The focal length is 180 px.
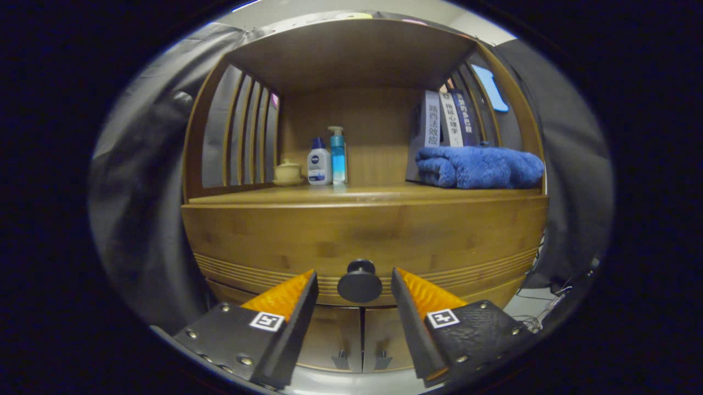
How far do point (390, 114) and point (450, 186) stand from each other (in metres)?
0.430

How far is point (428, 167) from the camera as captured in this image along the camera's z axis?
0.778 feet

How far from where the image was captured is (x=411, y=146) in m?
0.485

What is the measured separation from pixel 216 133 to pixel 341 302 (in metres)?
0.719

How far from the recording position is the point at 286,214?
0.555ft

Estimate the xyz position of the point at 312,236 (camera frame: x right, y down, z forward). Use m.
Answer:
(-0.043, 0.035, 0.170)

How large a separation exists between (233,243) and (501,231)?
32.4 centimetres

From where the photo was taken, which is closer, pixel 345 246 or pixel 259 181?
pixel 345 246

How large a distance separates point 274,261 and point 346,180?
35.6 cm

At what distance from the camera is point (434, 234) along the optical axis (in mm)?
163

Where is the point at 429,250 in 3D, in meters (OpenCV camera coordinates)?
(0.073, 0.053, 0.166)

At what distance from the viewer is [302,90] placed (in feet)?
1.525

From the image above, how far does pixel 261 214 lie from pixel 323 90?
55.1 cm

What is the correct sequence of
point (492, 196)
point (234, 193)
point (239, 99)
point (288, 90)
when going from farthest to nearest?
point (288, 90) > point (239, 99) > point (234, 193) > point (492, 196)

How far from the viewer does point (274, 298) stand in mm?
91

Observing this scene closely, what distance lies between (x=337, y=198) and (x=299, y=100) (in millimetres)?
540

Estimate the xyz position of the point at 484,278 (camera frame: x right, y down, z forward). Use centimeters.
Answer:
(16.2, 10.8, 16.6)

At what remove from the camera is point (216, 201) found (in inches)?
7.34

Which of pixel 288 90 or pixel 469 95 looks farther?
pixel 288 90

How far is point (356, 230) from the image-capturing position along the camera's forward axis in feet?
0.545

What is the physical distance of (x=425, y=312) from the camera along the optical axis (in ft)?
0.246

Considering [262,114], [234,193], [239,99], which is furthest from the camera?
[262,114]
